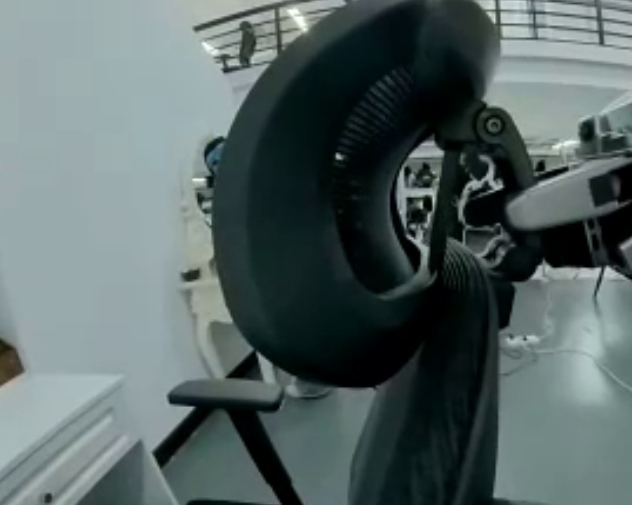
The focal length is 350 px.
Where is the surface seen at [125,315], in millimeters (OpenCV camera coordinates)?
(-866, 257, 1556)

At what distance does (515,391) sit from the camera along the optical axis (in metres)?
1.693

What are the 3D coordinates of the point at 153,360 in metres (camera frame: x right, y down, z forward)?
(-0.816, 0.502, 1.684)

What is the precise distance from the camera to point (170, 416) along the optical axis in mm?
1694

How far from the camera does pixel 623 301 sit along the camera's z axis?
8.672ft

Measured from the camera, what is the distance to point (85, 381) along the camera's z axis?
0.806 metres

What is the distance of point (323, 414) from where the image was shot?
1.846m

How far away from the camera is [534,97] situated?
4077 mm

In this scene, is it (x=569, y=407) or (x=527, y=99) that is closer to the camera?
(x=569, y=407)

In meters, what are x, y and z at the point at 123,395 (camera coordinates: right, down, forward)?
(-0.477, 0.322, 0.789)

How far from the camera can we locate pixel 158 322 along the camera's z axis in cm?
177.1

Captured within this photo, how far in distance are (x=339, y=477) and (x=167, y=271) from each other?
4.441ft

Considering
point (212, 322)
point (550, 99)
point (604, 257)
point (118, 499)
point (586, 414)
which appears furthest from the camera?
point (550, 99)

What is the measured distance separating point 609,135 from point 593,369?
227.3cm

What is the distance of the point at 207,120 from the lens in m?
2.436

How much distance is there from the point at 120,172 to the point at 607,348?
311.5 cm

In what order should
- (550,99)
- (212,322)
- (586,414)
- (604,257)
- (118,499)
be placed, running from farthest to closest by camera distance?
(550,99)
(212,322)
(586,414)
(118,499)
(604,257)

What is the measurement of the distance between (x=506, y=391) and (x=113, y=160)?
232.2cm

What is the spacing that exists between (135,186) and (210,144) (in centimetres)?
69.7

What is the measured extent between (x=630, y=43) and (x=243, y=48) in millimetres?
5270

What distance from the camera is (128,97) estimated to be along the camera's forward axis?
65.28 inches

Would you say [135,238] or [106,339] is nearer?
[106,339]

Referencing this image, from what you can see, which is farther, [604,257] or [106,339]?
[106,339]
